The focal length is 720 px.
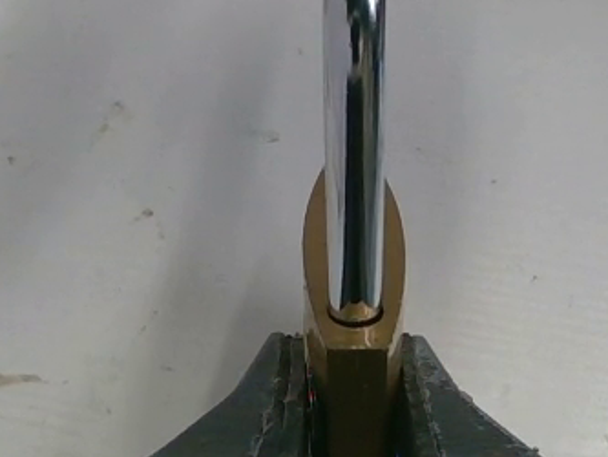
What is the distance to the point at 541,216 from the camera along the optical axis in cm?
19.7

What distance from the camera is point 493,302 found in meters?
0.184

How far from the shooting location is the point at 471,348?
0.178 metres

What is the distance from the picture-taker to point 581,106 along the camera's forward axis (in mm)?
217

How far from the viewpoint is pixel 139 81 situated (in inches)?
9.20

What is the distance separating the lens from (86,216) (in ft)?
0.678

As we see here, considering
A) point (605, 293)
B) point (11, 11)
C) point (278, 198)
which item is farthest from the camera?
point (11, 11)

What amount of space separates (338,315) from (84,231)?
0.405 feet

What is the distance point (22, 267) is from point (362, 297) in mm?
130

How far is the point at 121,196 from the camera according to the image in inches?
8.26

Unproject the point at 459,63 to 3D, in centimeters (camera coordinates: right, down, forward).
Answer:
(5.0, -5.3, 23.0)

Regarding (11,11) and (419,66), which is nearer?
(419,66)

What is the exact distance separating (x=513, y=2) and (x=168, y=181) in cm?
13.1

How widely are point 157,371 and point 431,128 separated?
0.106 meters

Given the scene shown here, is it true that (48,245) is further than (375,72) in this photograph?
Yes

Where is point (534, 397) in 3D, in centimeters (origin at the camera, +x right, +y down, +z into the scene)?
(5.6, 4.1, 17.0)

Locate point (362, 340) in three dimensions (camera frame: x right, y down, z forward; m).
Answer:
(0.008, 0.015, 0.097)

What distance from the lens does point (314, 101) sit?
225mm

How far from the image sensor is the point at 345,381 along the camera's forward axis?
0.099 metres

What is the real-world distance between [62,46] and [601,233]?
179 millimetres

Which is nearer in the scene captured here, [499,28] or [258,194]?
[258,194]

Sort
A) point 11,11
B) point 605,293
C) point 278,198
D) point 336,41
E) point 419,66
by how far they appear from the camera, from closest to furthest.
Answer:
point 336,41 < point 605,293 < point 278,198 < point 419,66 < point 11,11
